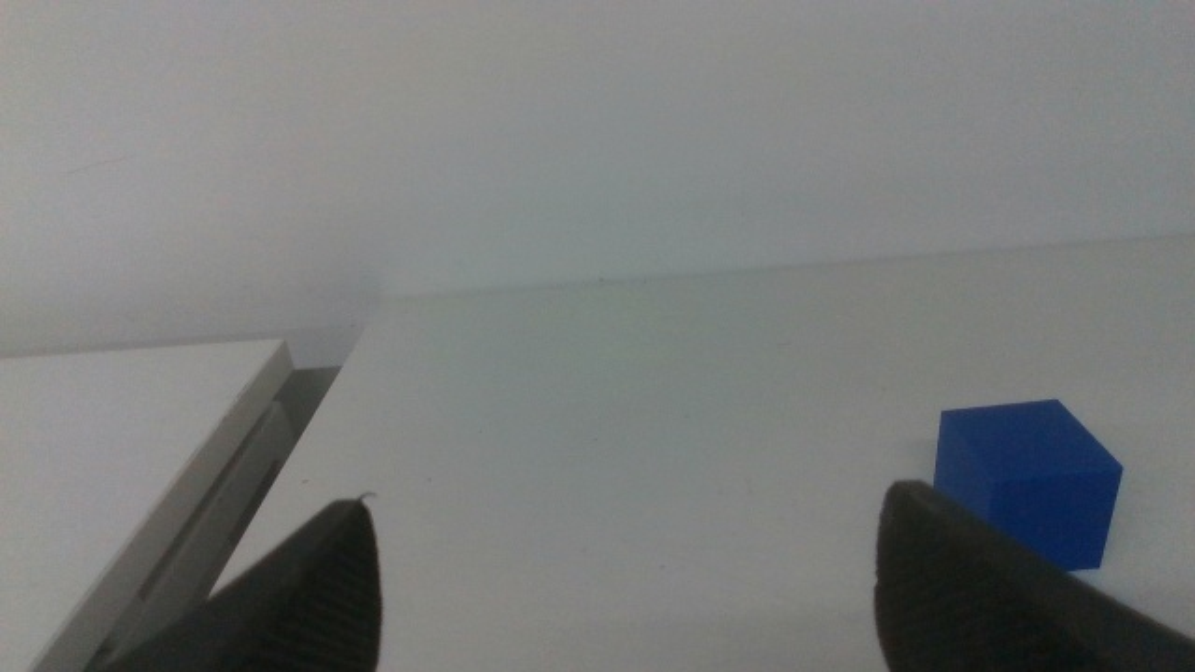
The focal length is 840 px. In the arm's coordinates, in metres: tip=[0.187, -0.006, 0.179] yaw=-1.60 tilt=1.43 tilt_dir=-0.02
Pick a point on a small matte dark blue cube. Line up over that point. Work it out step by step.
Small matte dark blue cube: pixel (1027, 469)
Going straight down, the gripper lands: below the picture
Error right in the picture ≈ 0.150 m
Error up in the picture ≈ 0.164 m
Picture right, in the arm's axes = (cos(yaw), sin(yaw)) = (cos(-1.60), sin(-1.60)) = (-0.029, -1.000)
Picture up, in the arm's axes = (-sin(yaw), cos(yaw)) = (1.000, -0.029)
Move = error right × picture right + error up × picture up = 0.150 × (-0.029, -1.000) + 0.164 × (1.000, -0.029) = (0.160, -0.155) m
Goal = tip + move = (0.187, -0.006) + (0.160, -0.155) = (0.347, -0.161) m
Distance to move = √(0.160² + (-0.155)²) = 0.223 m
Lined up to begin with (within 0.02 m)? 0.223 ≥ 0.02, so no
